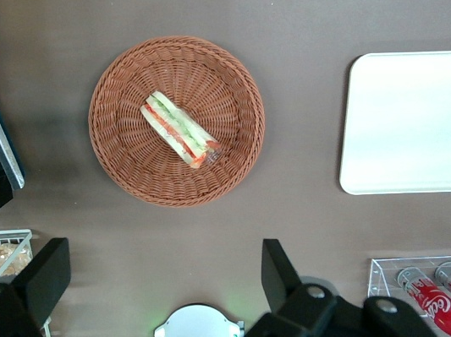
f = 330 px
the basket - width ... 29 centimetres
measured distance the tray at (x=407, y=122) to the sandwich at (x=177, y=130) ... 43 centimetres
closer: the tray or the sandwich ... the sandwich
